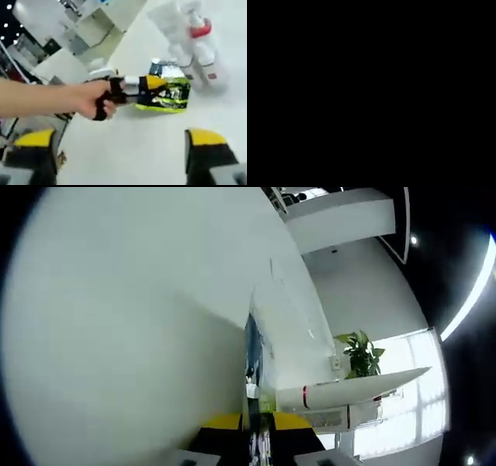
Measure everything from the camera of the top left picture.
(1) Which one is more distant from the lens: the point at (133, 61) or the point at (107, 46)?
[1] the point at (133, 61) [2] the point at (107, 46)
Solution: 2
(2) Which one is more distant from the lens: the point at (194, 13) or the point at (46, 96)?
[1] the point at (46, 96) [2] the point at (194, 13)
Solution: 1
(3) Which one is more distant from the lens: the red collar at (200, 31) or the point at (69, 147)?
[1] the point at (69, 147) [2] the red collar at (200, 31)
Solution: 1
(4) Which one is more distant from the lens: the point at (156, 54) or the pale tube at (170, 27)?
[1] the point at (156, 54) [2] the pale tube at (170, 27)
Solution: 1
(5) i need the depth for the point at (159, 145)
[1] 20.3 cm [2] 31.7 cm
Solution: 2
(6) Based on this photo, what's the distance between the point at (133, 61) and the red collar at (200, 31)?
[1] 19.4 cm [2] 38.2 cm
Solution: 2
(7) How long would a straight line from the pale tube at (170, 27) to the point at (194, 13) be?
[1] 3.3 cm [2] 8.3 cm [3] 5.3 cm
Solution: 3
